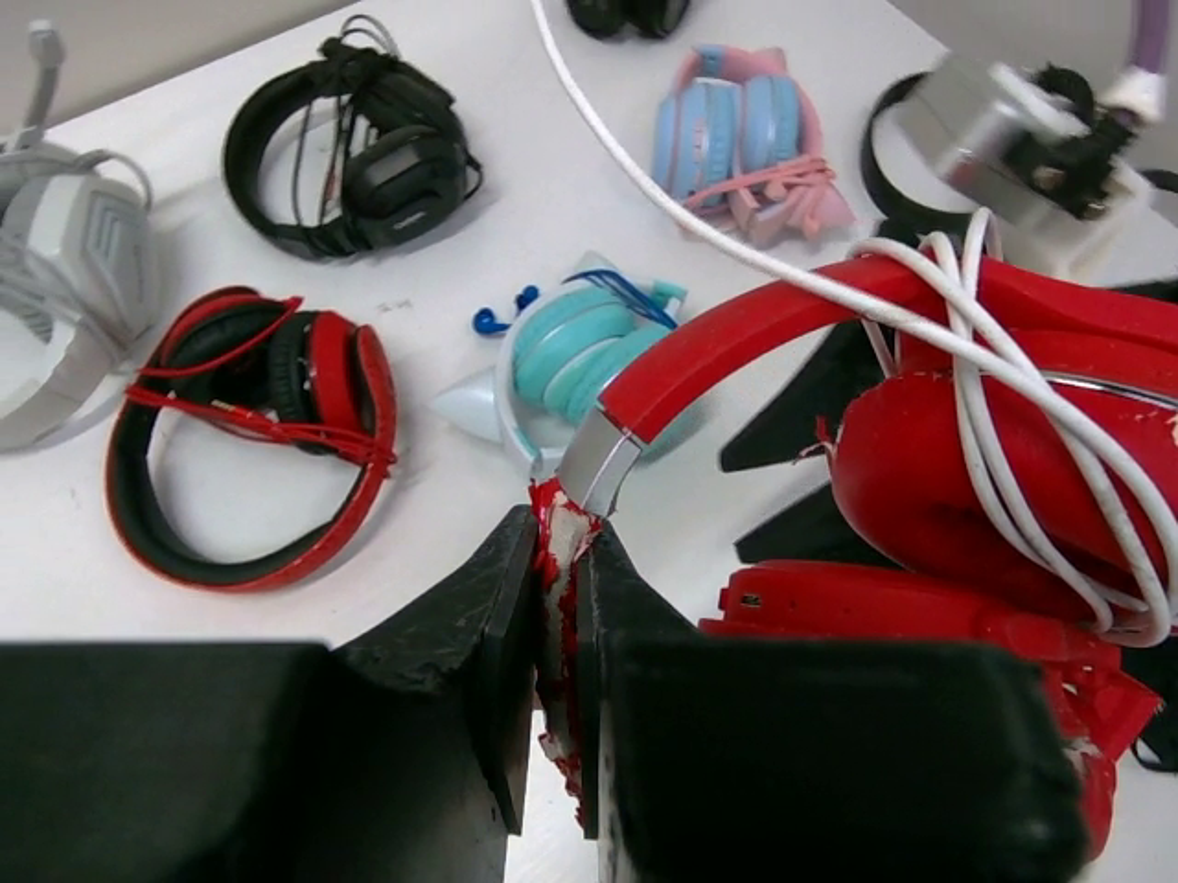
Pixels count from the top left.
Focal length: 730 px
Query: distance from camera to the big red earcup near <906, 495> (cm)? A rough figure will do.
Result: 14
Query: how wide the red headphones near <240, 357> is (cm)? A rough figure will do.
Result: 16
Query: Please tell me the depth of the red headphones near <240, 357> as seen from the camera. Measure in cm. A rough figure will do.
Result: 42
